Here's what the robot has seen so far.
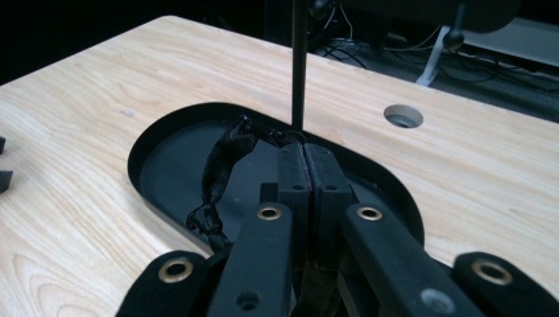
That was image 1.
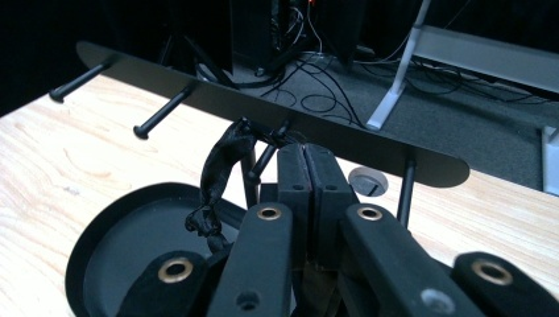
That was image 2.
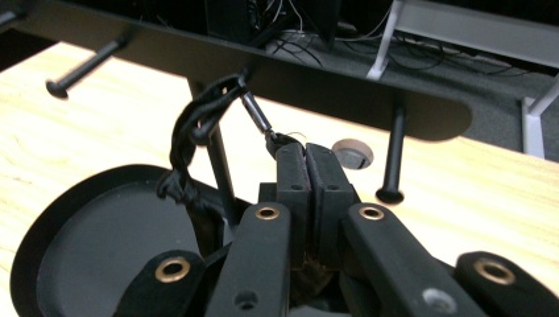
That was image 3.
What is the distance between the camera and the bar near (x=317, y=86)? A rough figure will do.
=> 12 cm
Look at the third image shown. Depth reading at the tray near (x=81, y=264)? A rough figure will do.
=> 25 cm
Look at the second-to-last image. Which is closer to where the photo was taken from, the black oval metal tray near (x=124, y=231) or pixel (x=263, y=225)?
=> pixel (x=263, y=225)
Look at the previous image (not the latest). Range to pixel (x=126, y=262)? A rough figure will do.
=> 29 cm
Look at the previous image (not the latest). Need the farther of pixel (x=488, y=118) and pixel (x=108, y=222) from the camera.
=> pixel (x=488, y=118)
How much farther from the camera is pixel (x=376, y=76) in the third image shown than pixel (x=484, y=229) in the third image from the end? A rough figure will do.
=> 126 cm
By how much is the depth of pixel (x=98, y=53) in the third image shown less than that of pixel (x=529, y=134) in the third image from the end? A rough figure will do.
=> 22 cm
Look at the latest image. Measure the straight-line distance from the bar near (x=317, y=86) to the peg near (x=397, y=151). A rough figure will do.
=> 4 cm
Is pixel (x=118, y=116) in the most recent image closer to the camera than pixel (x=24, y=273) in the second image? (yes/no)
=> no
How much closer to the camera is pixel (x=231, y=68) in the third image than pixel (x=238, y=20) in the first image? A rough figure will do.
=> 137 cm
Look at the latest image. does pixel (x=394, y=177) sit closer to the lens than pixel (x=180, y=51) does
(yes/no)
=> yes
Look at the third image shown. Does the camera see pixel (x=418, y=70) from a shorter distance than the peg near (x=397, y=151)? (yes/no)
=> no
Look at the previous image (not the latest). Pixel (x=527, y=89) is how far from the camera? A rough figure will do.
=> 159 cm
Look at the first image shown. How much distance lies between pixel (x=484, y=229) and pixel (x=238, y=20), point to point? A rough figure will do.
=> 152 cm
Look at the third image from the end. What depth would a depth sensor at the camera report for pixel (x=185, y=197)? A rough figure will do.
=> 29 cm
